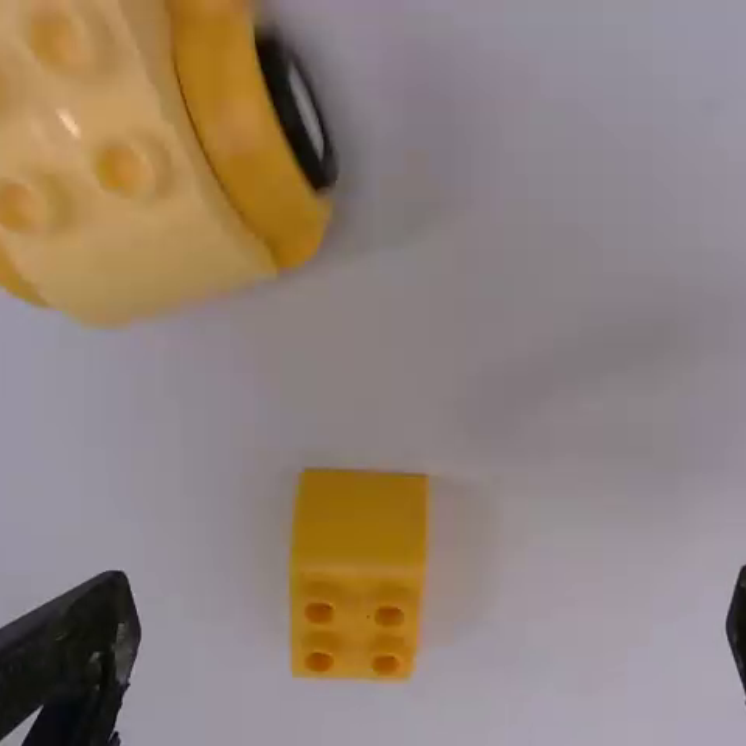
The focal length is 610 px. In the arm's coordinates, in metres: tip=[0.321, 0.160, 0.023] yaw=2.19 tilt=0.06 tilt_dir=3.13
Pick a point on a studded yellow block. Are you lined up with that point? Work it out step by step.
Studded yellow block: pixel (358, 547)
Going straight down, the gripper lands at: (426, 423)
Error right in the image ≈ -0.016 m
Error up in the image ≈ -0.023 m
Image right, in the arm's axes = (cos(yaw), sin(yaw)) = (cos(2.19), sin(2.19)) = (-0.580, 0.814)
Image up, in the arm's axes = (-sin(yaw), cos(yaw)) = (-0.814, -0.580)
Move = error right × image right + error up × image up = -0.016 × (-0.580, 0.814) + (-0.023) × (-0.814, -0.580) = (0.028, 0.000) m
Goal = tip + move = (0.321, 0.160) + (0.028, 0.000) = (0.349, 0.160) m
Distance to move = √(0.028² + 0.000²) = 0.028 m
Lined up (within 0.02 m)? 0.028 ≥ 0.02, so no
